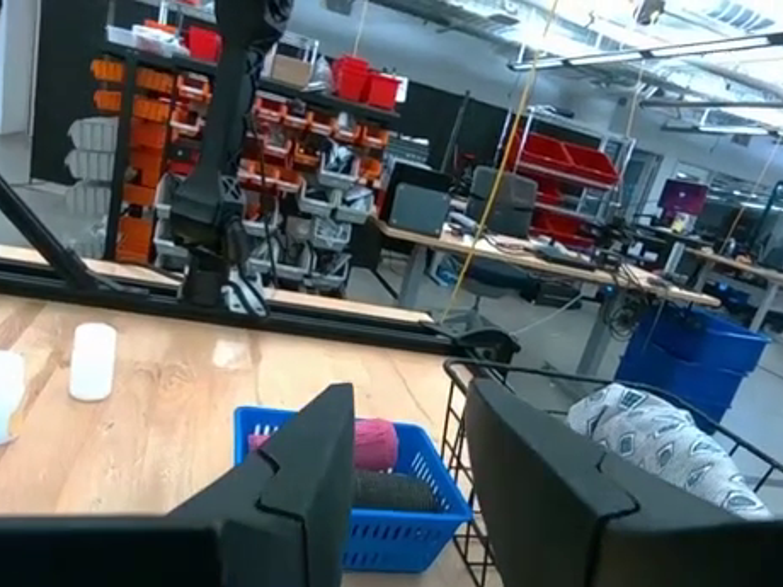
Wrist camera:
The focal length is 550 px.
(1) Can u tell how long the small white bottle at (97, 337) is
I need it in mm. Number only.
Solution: 68
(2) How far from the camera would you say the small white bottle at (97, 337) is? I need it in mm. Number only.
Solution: 466
